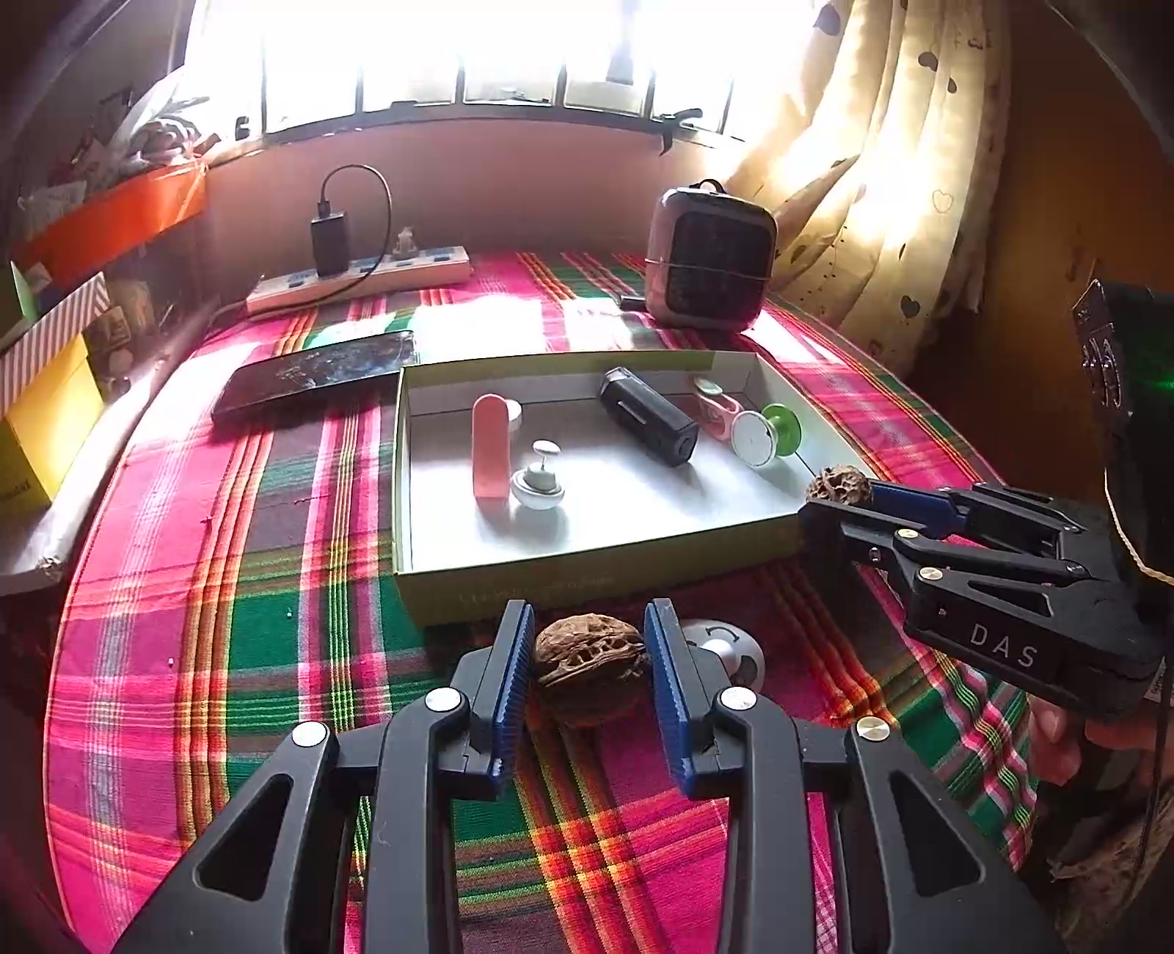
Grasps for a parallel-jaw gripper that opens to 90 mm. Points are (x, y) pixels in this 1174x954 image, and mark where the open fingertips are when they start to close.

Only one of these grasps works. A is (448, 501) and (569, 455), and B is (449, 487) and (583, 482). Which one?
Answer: B

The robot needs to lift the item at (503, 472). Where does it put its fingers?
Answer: [[469, 509], [535, 446]]

